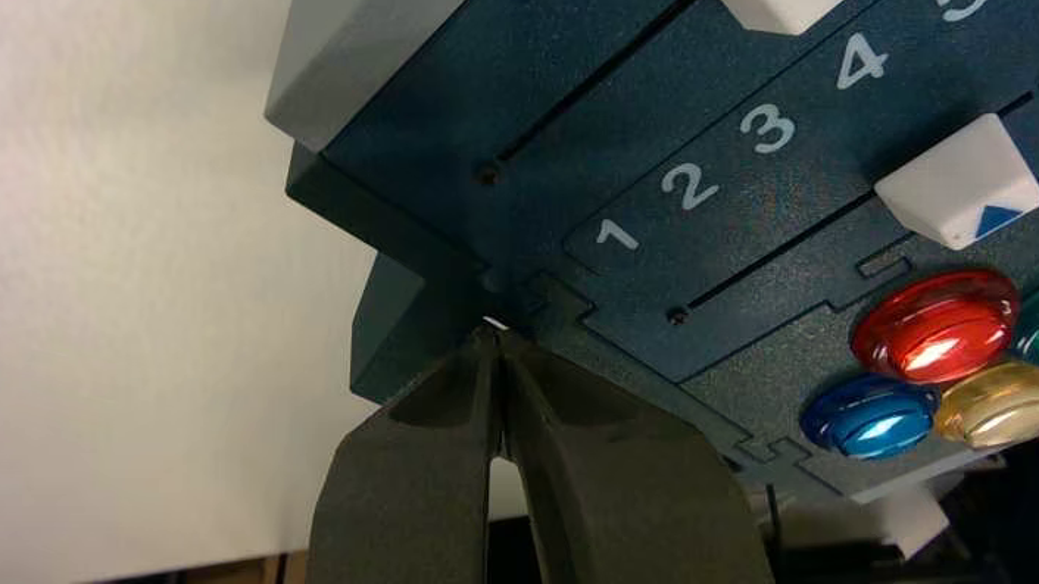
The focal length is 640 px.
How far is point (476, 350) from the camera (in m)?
0.117
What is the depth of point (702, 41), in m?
0.087
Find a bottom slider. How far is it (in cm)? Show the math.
Position in the image: (958, 183)
Endpoints: (932, 147), (986, 235)
Size in the image = √((986 − 932)² + (235 − 147)²) = 103 px
True size ≈ 1.5 cm
Distance from the camera = focal length × true size ÷ size in the image = 640 × 1.5 ÷ 103 = 9.3 cm
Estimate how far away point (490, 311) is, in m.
0.120
